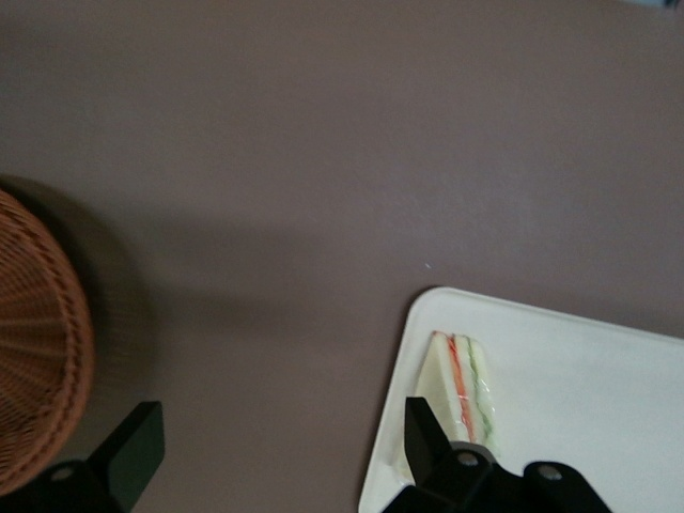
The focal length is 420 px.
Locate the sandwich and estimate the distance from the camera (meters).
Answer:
(462, 390), 0.407 meters

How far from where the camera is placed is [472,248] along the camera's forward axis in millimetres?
398

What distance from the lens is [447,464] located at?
10.4 centimetres

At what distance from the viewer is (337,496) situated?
1.387 feet

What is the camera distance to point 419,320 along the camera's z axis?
0.40 meters

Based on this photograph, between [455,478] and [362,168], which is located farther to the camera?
[362,168]

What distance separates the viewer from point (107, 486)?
108 millimetres

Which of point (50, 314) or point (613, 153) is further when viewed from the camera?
point (613, 153)

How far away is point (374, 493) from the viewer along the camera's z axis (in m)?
0.42

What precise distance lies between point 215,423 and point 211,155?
0.841ft

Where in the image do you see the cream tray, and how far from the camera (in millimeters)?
[577,406], 423 millimeters

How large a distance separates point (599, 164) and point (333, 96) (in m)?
0.26

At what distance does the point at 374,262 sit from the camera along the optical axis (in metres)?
0.39

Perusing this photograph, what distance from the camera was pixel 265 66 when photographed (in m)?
0.36

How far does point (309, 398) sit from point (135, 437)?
0.978ft

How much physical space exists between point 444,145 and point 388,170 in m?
0.06

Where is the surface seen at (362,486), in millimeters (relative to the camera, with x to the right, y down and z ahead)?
(18, 231, 423)

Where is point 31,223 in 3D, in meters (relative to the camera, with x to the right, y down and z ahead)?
(-0.239, -0.029, 0.314)

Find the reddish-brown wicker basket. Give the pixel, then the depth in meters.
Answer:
(32, 342), 0.365 meters

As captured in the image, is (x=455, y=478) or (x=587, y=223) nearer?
(x=455, y=478)
